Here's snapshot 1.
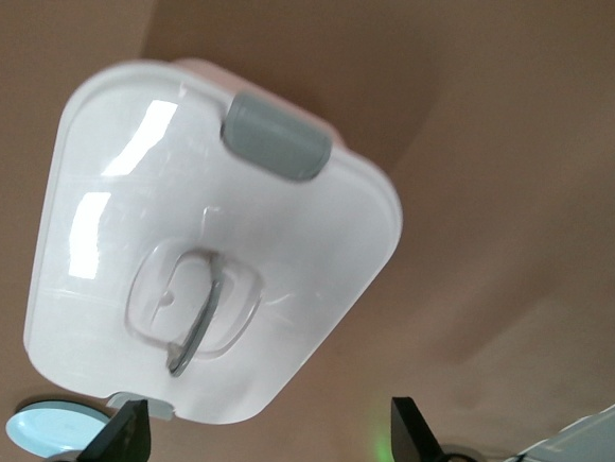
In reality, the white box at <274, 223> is 236 millimeters wide.
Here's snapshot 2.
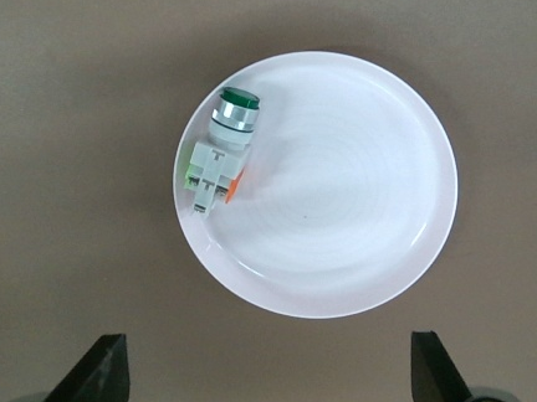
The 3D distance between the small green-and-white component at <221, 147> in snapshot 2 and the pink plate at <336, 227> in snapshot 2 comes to 100 millimeters.
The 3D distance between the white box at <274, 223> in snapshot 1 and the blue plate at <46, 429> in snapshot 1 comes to 675 millimeters.
